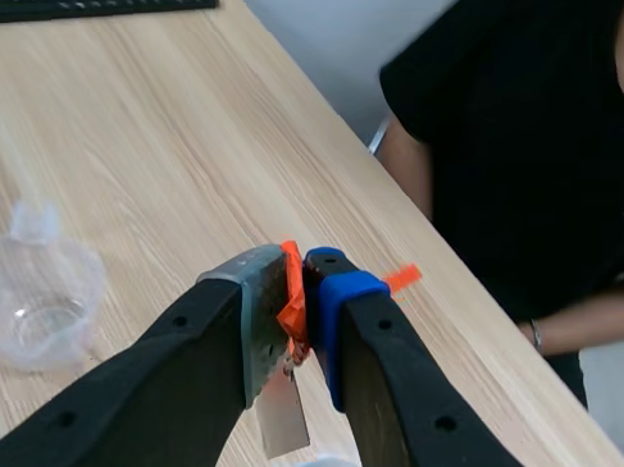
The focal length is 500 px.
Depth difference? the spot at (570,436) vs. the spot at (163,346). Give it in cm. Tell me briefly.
41.9 centimeters more distance.
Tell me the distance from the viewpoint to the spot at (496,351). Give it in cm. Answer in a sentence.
Its depth is about 53.9 centimeters.
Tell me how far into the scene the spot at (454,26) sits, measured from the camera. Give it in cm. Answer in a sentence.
The depth is 64.3 centimeters.
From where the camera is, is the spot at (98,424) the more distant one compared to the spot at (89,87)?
nope
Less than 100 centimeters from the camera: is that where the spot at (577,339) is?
yep
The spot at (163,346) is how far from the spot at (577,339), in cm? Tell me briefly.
Straight line: 74.8 centimeters.
